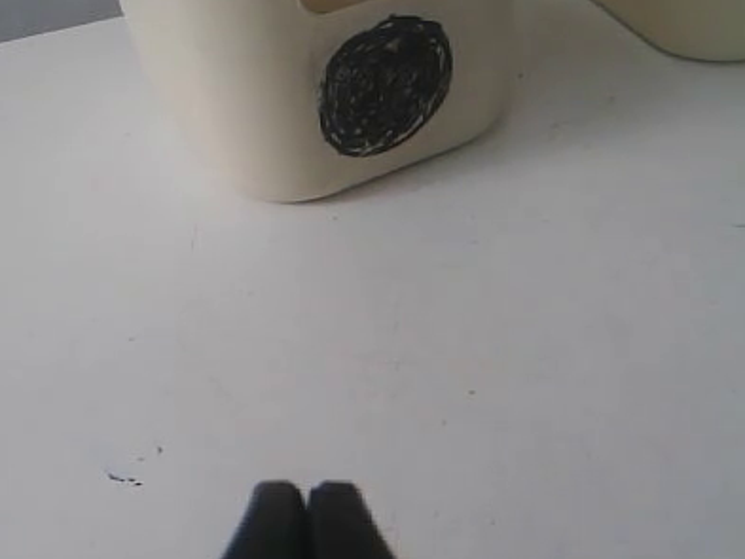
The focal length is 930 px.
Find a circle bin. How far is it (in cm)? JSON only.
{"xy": [309, 82], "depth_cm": 41.5}
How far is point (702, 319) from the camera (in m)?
0.359
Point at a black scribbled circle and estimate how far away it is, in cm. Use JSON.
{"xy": [385, 82], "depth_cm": 43.0}
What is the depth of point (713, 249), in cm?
39.0
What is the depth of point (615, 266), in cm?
39.3
